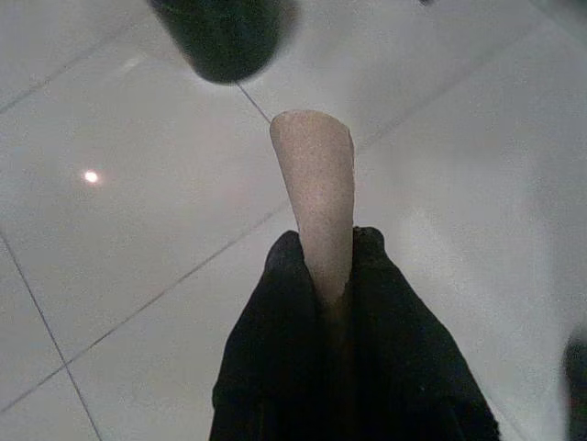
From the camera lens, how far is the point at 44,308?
679 mm

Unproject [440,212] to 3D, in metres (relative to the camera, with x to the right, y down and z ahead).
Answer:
(0.240, -0.012, 0.612)

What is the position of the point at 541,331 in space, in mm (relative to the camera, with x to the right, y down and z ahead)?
(375, 168, 559)

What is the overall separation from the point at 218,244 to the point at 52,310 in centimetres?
33.2

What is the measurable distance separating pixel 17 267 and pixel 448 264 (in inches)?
30.93

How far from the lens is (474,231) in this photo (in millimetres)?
599

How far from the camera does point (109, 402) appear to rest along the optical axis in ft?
2.080

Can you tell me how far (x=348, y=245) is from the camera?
7.9 cm

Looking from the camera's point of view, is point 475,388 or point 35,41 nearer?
point 475,388

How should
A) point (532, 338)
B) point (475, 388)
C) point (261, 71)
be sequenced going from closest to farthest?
point (475, 388), point (532, 338), point (261, 71)

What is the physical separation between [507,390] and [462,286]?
0.537 ft

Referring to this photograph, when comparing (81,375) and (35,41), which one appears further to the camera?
(35,41)

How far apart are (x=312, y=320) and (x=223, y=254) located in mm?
609

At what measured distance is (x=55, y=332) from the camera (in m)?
0.667

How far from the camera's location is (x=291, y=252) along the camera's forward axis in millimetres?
78

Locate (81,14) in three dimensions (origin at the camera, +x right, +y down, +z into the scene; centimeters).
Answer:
(-48.8, -46.9, 84.0)

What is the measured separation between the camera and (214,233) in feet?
2.189

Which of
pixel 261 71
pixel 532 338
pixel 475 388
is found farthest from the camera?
pixel 261 71

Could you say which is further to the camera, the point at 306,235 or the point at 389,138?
the point at 389,138

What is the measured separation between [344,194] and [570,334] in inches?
25.26

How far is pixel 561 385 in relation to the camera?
1.782ft

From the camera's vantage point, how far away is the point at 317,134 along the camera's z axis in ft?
0.290

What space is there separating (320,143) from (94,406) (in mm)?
735
